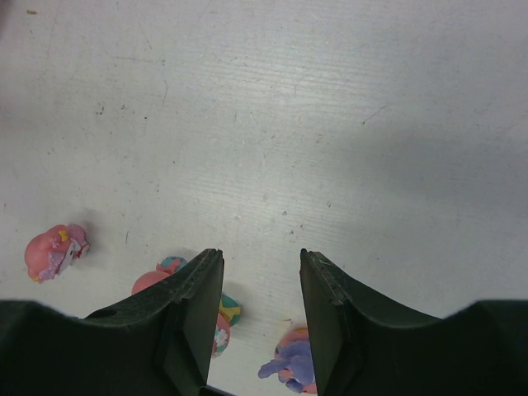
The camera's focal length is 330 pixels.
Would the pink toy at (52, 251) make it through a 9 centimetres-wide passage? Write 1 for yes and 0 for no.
1
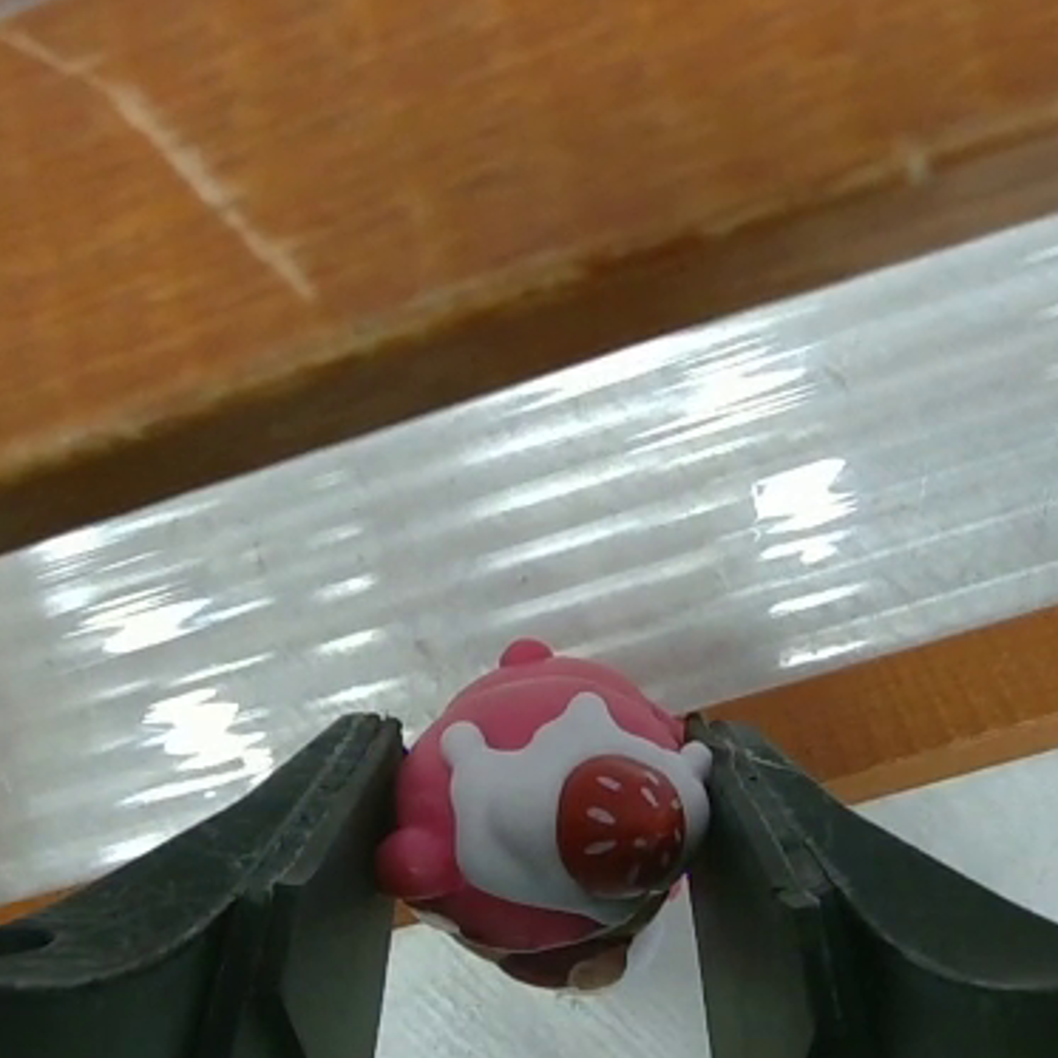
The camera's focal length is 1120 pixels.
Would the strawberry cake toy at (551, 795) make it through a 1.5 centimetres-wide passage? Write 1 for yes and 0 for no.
0
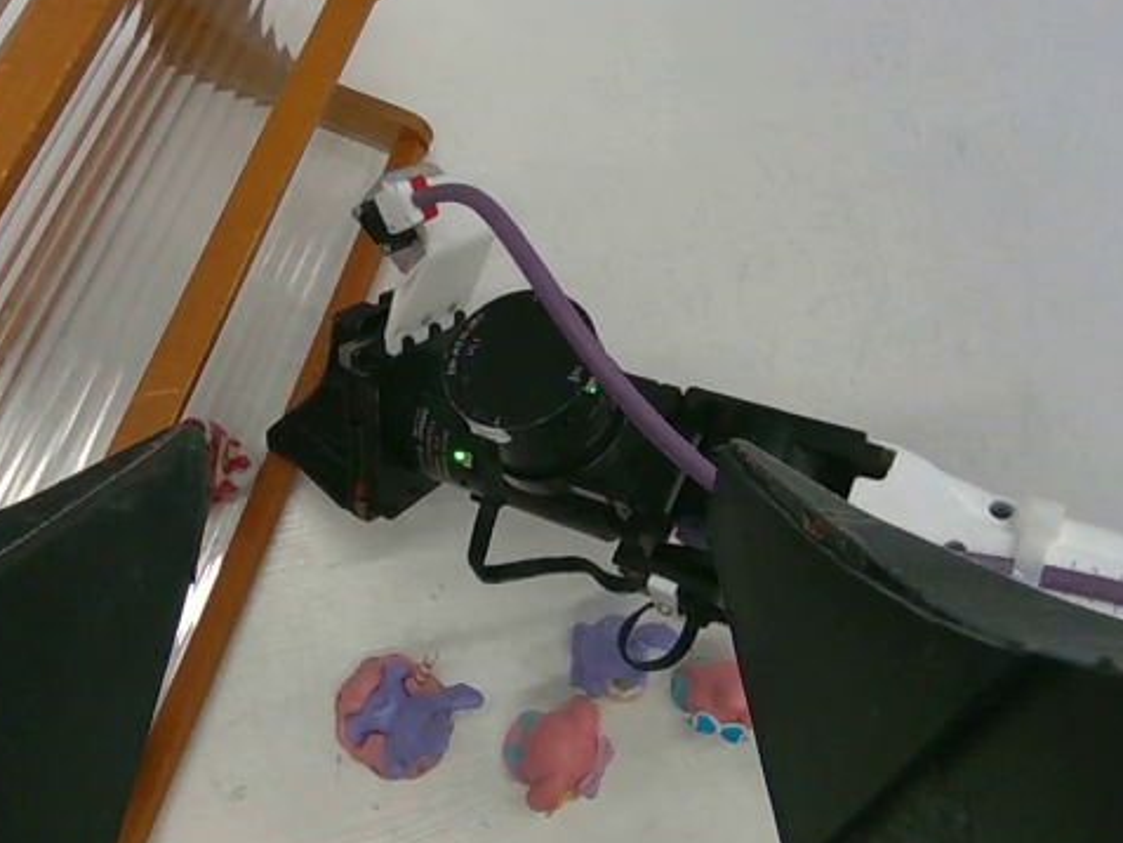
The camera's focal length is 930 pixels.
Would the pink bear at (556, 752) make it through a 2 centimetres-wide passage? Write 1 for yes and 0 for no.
0
